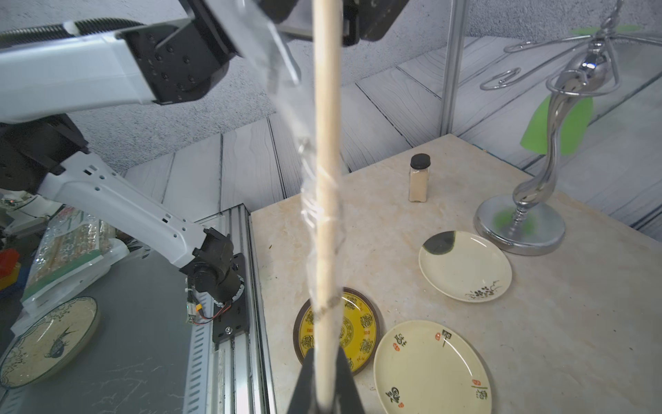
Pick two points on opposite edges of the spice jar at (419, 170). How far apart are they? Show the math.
Physical size ~ 11.2 cm
Edge pixels: (418, 202), (420, 153)
Size in the image = sqrt((420 - 418)**2 + (202 - 153)**2) = 49 px
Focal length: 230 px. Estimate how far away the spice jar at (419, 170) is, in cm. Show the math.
Depth = focal length * physical size / size in the image = 230 * 11.2 / 49 = 52.6 cm
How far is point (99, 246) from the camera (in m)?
0.56
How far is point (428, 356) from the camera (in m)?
0.35
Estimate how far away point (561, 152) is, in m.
0.39
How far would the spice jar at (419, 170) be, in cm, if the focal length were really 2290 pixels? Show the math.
Depth = focal length * physical size / size in the image = 2290 * 11.2 / 49 = 523.4 cm
